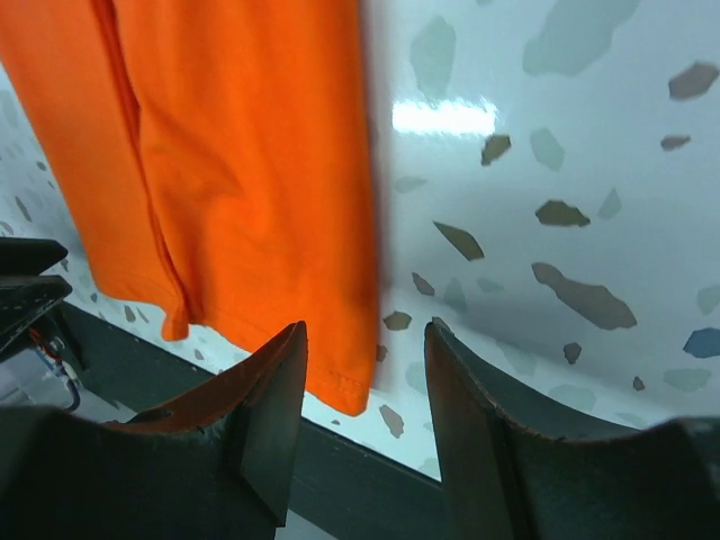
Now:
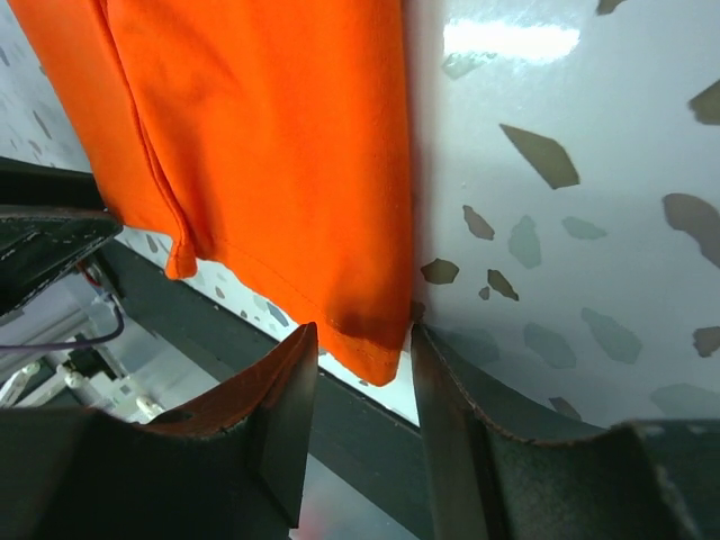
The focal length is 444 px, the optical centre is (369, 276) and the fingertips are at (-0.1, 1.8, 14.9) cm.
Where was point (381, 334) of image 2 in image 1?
[354, 371]
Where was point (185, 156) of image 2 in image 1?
[191, 241]
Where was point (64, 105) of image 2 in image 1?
[66, 196]
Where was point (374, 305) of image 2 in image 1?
[348, 347]
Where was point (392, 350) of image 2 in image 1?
[363, 386]
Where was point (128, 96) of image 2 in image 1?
[146, 197]
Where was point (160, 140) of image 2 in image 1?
[170, 229]
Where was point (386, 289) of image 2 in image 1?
[358, 334]
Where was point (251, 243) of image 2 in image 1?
[240, 308]
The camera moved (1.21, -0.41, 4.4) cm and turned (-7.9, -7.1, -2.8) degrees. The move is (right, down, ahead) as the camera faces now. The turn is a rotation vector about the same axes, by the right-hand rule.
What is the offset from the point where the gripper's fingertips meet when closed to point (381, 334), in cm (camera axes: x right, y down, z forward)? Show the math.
Same point in image 1: (354, 371)
Lens distortion: small
With the camera's turn undone = (354, 371) rotated by (7.9, 7.1, 2.8) degrees = (406, 309)
Shift in x = 406 − 381 = 25 px
Pixels from centre = 406 − 369 = 37 px
Depth = (focal length × move right − pixels from centre × move ahead) / shift = (444 × 1.21 − 37 × 4.4) / 25 = (537.24 − 162.8) / 25 = 374.44 / 25 = 15.0 cm
Right of the camera = (x − centre x) × depth / focal length = (381 − 369) × 15.0 / 444 = 0.4 cm
Down from the camera = (y − centre y) × depth / focal length = (334 − 276) × 15.0 / 444 = 2.0 cm
From the fingertips = (right, down, depth) − fingertips = (0.4, 2.0, 15.0) − (-0.1, 1.8, 14.9) = (0.5, 0.2, 0.1) cm
Between the fingers? yes
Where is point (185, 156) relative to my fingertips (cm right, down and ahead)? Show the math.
Same point in image 1: (191, 241)
Lens distortion: small
With the camera's turn undone = (191, 241) rotated by (7.9, 7.1, 2.8) degrees = (252, 174)
Shift in x = 252 − 185 = 67 px
Pixels from centre = 252 − 369 = -117 px
Depth = (focal length × move right − pixels from centre × move ahead) / shift = (444 × 1.21 − (-117) × 4.4) / 67 = (537.24 − (-514.8)) / 67 = 1052.04 / 67 = 15.7 cm
Right of the camera = (x − centre x) × depth / focal length = (185 − 369) × 15.7 / 444 = -6.5 cm
Down from the camera = (y − centre y) × depth / focal length = (156 − 276) × 15.7 / 444 = -4.2 cm
From the fingertips = (right, down, depth) − fingertips = (-6.5, -4.2, 15.7) − (-0.1, 1.8, 14.9) = (-6.4, -6.0, 0.8) cm
Between the fingers? no
